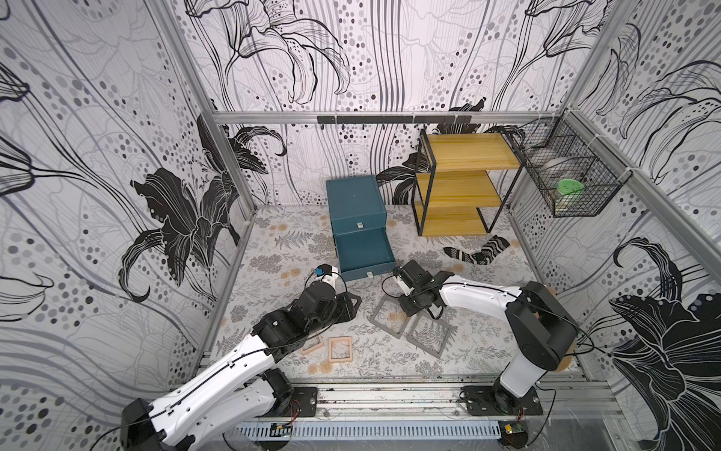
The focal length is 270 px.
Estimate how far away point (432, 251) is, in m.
1.076
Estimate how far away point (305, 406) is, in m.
0.744
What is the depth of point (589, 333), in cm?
84.2
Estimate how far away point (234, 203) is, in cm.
113.7
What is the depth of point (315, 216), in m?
1.207
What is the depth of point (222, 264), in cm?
104.6
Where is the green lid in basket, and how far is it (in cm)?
(564, 186), 80.9 cm
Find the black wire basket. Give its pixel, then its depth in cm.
(571, 171), 91.0 cm
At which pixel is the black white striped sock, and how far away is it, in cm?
(495, 244), 107.3 cm
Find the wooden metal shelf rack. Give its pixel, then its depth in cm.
(463, 183), 108.4 cm
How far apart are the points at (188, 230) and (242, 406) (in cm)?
54.5
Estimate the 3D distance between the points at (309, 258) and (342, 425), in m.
0.555
